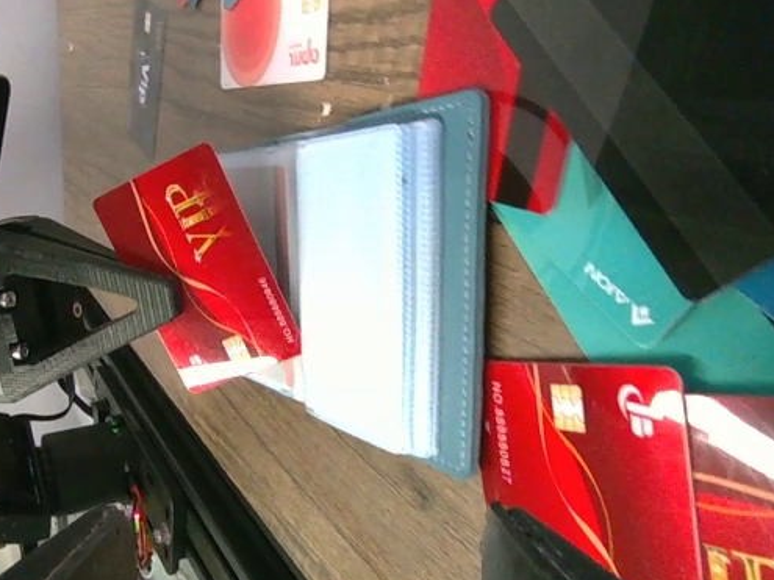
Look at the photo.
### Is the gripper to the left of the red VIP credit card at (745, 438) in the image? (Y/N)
Y

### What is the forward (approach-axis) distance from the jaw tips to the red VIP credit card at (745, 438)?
2.0 cm

